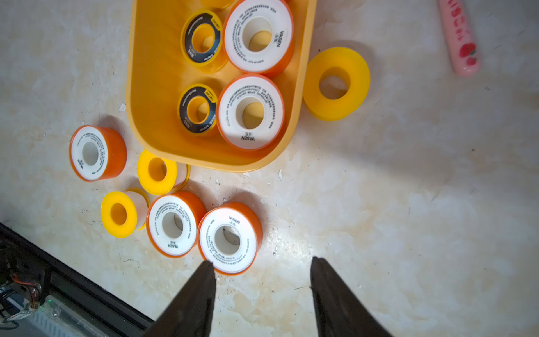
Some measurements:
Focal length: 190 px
Input: For horizontal centring in the photo, must the yellow-orange storage box at (151, 72) travel left or right?
Output: right
Input: Is the pink handle farther than 0.6 m from the gripper's fingertips by straight-line distance? (Y/N)
Output: N
Input: Is the gripper's fingertip position past the yellow-orange storage box at (151, 72) after moving 0.2 m forward? (Y/N)
Output: Y
